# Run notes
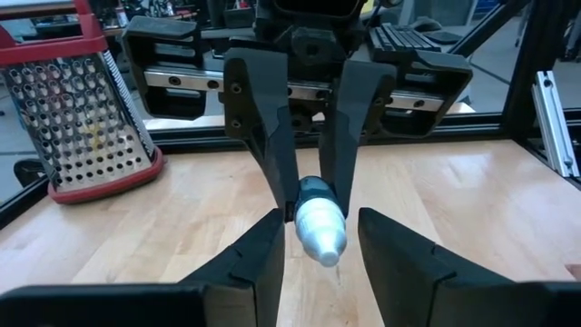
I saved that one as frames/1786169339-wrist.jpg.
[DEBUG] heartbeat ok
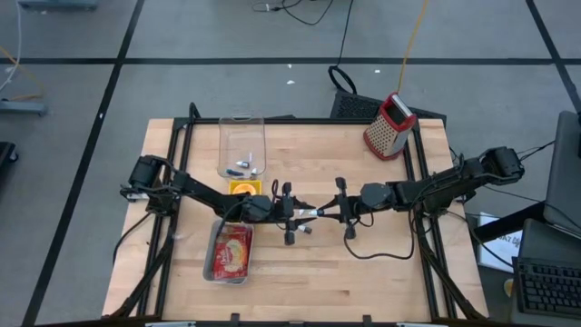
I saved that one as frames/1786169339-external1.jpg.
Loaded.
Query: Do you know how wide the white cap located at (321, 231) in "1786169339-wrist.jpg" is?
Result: 15 mm
